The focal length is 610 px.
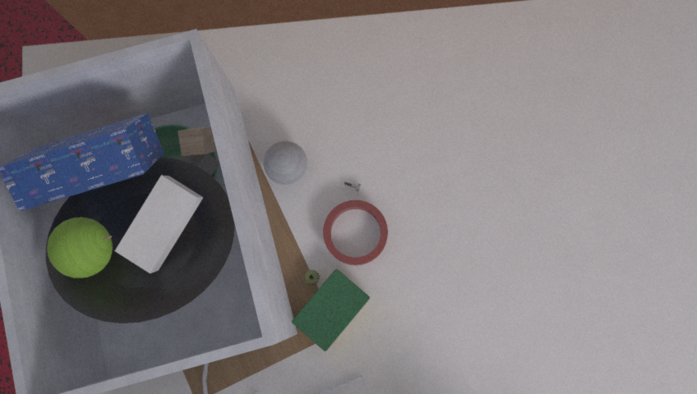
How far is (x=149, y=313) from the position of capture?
742 millimetres

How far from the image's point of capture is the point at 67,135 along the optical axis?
95.1cm

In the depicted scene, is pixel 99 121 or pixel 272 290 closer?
pixel 272 290

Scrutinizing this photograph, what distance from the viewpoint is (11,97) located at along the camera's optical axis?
2.563 ft

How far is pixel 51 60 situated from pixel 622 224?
94.5cm

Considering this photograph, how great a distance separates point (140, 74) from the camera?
2.676ft

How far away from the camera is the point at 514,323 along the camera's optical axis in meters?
0.90

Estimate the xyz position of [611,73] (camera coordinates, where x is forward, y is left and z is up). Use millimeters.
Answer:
(963, -415, 196)

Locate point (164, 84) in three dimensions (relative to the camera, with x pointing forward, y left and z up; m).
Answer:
(0.865, 0.261, 0.161)

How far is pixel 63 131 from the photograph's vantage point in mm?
931

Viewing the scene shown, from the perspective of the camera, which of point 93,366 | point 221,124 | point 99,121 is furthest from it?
point 99,121

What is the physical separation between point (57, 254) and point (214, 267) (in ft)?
0.60

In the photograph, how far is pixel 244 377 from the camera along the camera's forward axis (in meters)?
0.90

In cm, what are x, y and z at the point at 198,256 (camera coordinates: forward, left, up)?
(79.1, 19.5, -7.7)

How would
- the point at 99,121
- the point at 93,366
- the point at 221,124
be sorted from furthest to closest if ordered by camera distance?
the point at 99,121 > the point at 93,366 > the point at 221,124

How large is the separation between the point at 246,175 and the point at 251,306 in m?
0.21

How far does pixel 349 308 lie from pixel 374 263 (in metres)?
0.08

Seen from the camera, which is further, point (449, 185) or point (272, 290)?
point (449, 185)

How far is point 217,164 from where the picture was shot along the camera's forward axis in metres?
0.91

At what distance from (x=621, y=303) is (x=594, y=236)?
105 mm

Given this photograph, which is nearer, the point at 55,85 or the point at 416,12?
the point at 55,85

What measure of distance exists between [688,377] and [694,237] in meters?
0.21

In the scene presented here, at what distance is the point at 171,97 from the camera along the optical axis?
36.04 inches
